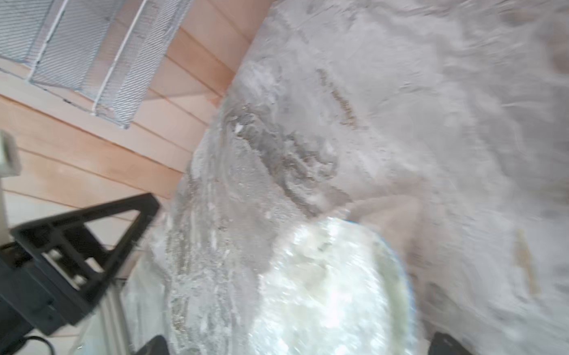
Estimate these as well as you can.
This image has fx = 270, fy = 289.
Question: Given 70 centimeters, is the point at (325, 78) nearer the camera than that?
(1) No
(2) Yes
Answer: 2

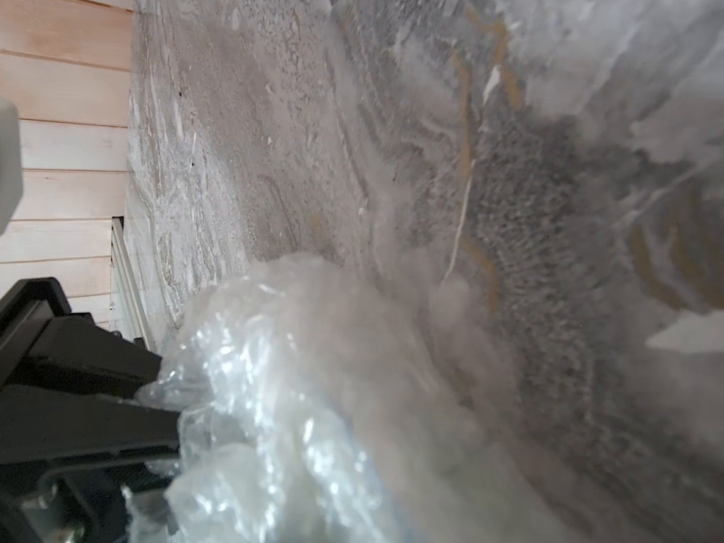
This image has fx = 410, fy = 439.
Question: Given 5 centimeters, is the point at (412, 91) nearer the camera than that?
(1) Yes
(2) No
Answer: 2

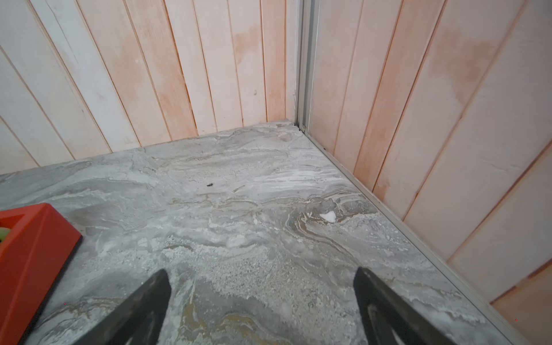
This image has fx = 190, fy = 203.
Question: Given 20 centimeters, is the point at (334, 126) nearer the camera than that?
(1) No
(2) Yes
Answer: 1

